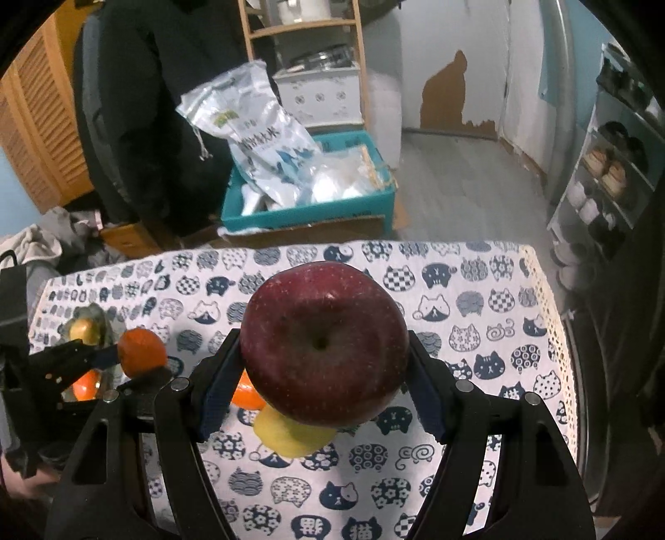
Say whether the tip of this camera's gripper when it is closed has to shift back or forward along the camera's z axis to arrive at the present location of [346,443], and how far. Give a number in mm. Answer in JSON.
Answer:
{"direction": "forward", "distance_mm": 98}

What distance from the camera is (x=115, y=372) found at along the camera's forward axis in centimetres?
28.3

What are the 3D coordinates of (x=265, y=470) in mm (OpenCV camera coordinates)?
(-61, 219, 211)

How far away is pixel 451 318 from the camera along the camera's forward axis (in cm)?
29.1

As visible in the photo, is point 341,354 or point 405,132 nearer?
point 341,354

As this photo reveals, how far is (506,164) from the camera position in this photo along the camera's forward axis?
1.10 meters

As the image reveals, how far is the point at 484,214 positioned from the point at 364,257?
0.85 meters

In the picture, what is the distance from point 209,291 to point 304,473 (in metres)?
0.28

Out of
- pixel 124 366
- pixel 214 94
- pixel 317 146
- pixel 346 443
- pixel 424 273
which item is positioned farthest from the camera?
pixel 317 146

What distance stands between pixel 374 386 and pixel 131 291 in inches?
18.75

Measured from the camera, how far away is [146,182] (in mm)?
496

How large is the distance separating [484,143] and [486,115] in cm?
20.0

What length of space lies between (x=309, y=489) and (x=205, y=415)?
0.23 m

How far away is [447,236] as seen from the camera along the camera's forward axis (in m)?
0.84

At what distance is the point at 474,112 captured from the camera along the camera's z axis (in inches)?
45.95

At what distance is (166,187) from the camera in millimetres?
555

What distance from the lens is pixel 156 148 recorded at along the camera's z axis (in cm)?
46.8

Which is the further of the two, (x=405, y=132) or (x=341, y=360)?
(x=405, y=132)

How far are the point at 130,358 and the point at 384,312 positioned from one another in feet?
0.64

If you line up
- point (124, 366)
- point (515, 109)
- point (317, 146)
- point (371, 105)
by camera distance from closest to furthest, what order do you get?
1. point (124, 366)
2. point (317, 146)
3. point (371, 105)
4. point (515, 109)

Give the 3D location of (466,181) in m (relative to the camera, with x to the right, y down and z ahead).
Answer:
(0.690, -0.416, 1.027)

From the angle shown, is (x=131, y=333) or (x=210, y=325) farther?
(x=210, y=325)

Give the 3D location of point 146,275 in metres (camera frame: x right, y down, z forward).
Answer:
(-0.319, 0.012, 0.390)

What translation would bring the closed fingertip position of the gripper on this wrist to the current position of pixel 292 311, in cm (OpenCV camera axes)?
(-1.1, -2.2, -4.3)

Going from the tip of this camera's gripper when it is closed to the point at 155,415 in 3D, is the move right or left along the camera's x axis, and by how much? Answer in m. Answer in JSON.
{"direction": "left", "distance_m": 0.050}

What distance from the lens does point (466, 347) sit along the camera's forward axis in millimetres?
266

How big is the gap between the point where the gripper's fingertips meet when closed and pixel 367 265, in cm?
21.8
